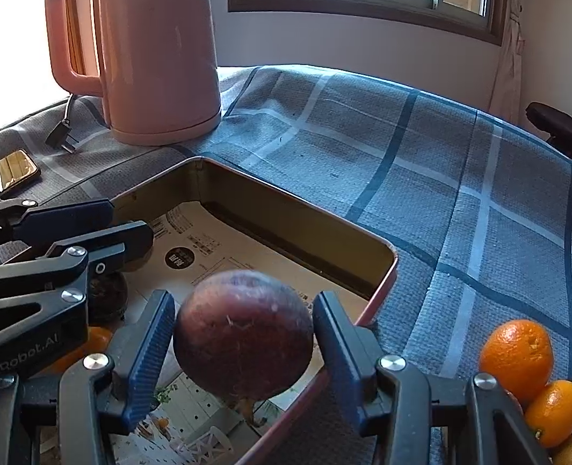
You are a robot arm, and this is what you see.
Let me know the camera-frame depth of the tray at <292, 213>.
Its depth is about 19.4 centimeters.
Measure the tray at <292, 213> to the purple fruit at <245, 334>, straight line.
Around 11.2 centimeters, point to point.
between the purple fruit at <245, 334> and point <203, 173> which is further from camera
Point <203, 173> is further away.
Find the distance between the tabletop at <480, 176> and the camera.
Somewhere near 28.3 centimeters.
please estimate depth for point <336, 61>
I'd say 119.3 centimeters.
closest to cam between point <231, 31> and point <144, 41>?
Point <144, 41> is nearer.
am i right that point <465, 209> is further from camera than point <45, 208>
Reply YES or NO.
YES
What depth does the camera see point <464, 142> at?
Approximately 29.7 centimeters.
